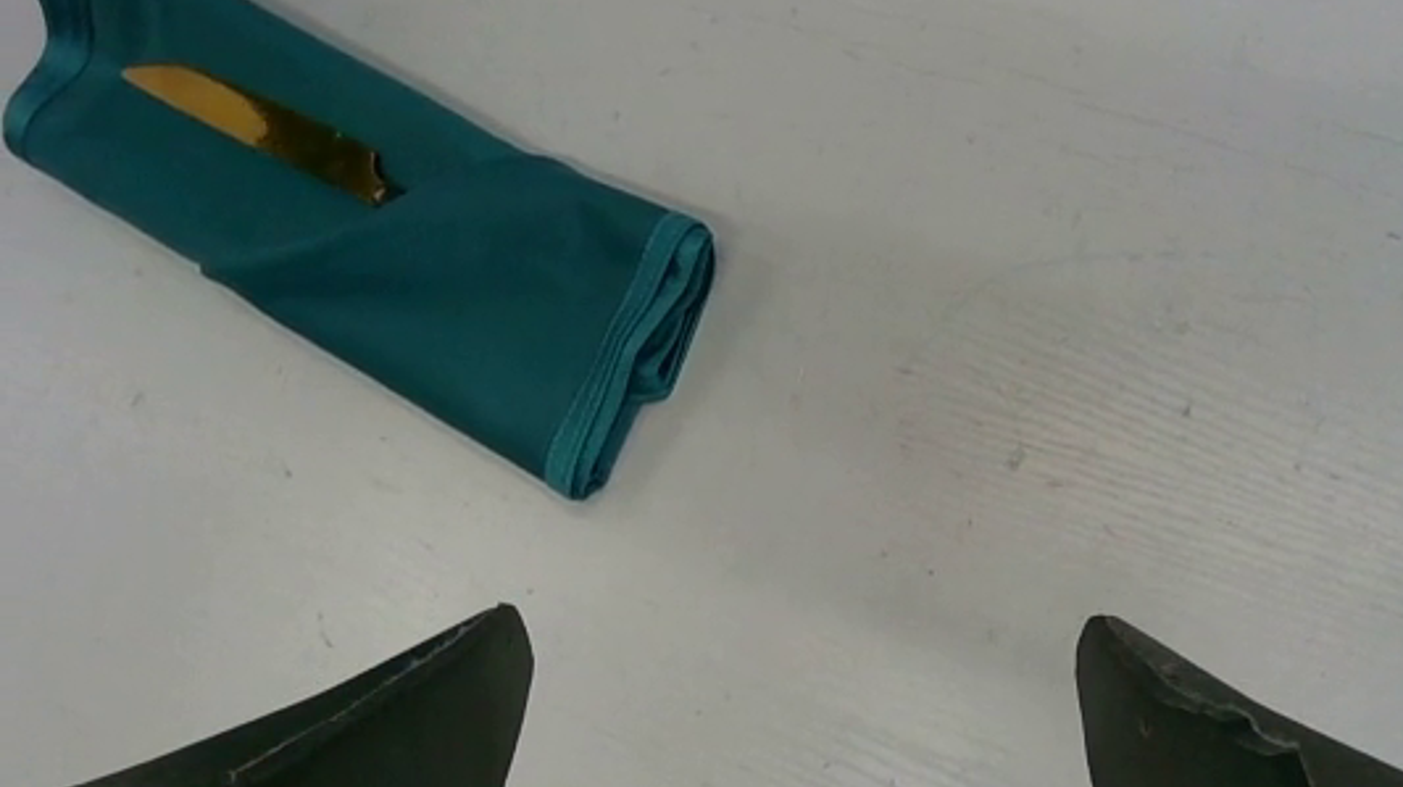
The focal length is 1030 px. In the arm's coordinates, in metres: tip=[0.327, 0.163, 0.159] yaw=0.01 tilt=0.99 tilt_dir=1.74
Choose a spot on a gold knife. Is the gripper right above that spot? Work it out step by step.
Gold knife: pixel (277, 130)
Where the gripper would land: (938, 629)
Gap right in the image: about -0.211 m
Gap up in the image: about 0.157 m
Image right, in the arm's axes = (cos(yaw), sin(yaw)) = (cos(0.01), sin(0.01)) = (1.000, 0.010)
Image up, in the arm's axes = (-sin(yaw), cos(yaw)) = (-0.010, 1.000)
Move = gap right * image right + gap up * image up = -0.211 * (1.000, 0.010) + 0.157 * (-0.010, 1.000) = (-0.213, 0.155) m
Goal = tip + move = (0.327, 0.163) + (-0.213, 0.155) = (0.114, 0.318) m
Distance to move = sqrt((-0.213)^2 + 0.155^2) = 0.263 m
Lined up (within 0.02 m)? 0.263 >= 0.02, so no
